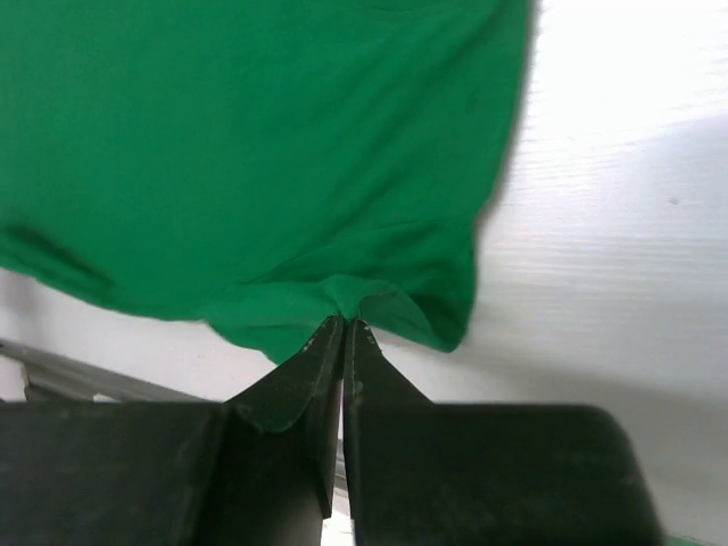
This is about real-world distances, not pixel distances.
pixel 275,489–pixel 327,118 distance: 0.194 meters
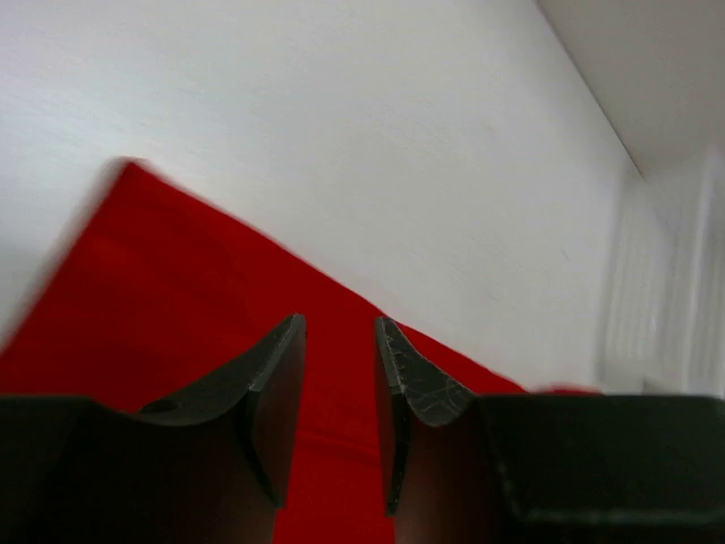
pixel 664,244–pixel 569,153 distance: 0.232 meters
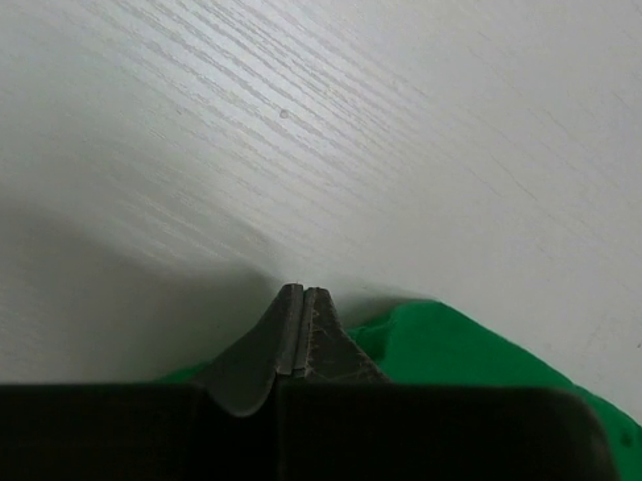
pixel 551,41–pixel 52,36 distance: 0.166 meters
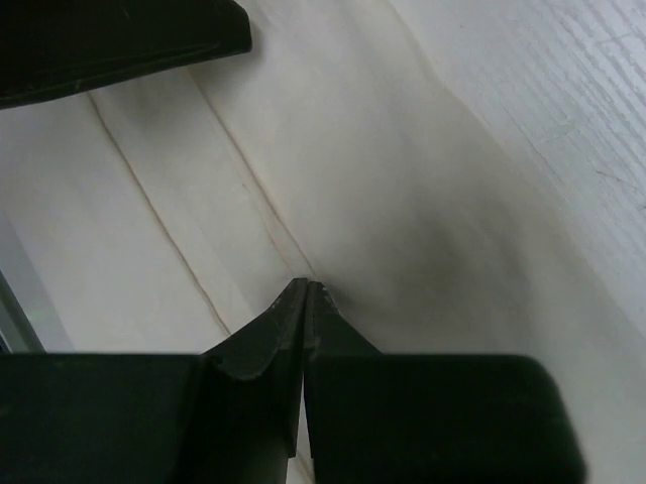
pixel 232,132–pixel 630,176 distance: 0.133 meters
